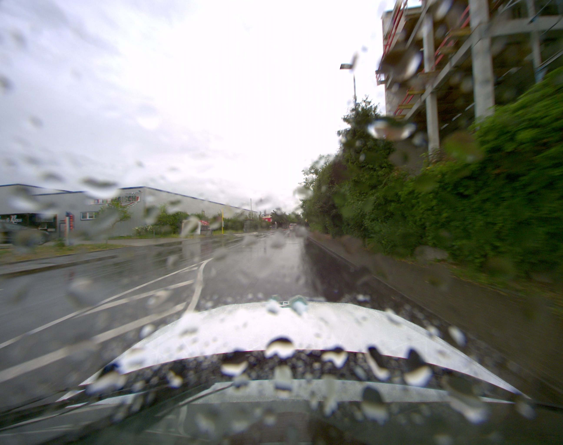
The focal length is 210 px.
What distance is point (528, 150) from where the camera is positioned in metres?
3.63

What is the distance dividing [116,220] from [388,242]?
27682mm

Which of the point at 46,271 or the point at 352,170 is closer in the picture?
the point at 46,271

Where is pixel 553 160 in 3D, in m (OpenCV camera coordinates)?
(4.27, -0.96, 3.36)

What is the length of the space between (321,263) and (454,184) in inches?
183

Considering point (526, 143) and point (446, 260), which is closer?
point (526, 143)

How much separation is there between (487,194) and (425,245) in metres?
2.91

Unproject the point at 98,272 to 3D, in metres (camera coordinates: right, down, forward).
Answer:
(-23.22, 6.29, 26.16)

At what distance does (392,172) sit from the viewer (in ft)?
32.5

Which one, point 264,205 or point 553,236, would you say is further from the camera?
point 264,205

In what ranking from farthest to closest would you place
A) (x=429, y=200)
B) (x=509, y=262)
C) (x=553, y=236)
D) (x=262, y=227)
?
(x=262, y=227) → (x=429, y=200) → (x=509, y=262) → (x=553, y=236)

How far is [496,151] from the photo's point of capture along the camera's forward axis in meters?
4.03

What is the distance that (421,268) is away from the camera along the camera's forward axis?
5999 mm

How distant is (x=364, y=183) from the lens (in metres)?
10.9

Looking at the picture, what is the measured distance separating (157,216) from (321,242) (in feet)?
58.9

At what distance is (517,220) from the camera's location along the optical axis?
3.99 meters

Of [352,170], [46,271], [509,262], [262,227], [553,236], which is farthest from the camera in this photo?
[262,227]

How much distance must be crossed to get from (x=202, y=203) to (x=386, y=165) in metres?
33.3

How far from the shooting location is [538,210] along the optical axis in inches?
144

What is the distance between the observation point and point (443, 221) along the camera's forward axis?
592 centimetres

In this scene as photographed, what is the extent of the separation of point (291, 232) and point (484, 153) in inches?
1812

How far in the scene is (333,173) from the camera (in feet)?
53.6

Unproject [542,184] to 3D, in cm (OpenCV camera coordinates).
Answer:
(436, -62, 358)
